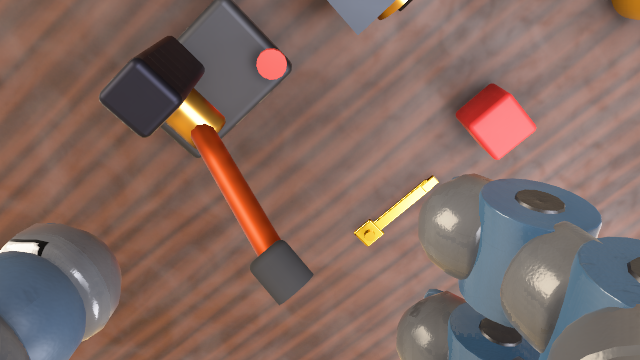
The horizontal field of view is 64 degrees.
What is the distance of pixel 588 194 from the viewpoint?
1.897 ft

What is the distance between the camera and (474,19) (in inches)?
19.49

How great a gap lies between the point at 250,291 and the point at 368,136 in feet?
0.758

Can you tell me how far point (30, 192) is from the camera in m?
0.541

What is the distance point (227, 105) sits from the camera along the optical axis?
469mm

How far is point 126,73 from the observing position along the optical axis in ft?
1.022

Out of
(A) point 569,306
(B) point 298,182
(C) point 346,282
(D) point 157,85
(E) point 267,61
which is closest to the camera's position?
(A) point 569,306

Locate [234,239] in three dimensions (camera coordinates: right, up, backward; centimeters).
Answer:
(-9.6, -6.7, -57.6)

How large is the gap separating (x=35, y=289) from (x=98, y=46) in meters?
0.455

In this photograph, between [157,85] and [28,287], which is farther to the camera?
[157,85]

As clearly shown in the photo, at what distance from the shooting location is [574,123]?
543 millimetres

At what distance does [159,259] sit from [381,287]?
25.9 centimetres

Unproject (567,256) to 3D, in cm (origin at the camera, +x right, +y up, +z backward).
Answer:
(3.9, -1.2, -8.0)

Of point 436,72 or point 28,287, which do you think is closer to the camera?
point 28,287

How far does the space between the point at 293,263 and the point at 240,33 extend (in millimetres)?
232

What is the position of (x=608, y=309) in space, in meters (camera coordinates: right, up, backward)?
(0.038, -0.017, -0.068)

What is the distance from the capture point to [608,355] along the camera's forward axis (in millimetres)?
61

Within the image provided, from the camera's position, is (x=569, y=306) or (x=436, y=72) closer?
(x=569, y=306)

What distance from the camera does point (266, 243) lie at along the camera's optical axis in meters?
0.313

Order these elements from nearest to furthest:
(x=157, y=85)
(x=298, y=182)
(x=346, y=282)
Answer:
(x=157, y=85)
(x=298, y=182)
(x=346, y=282)

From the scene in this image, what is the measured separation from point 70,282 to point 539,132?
53.5 centimetres

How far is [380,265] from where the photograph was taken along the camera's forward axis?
0.601m

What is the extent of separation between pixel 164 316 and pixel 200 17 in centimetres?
35.7
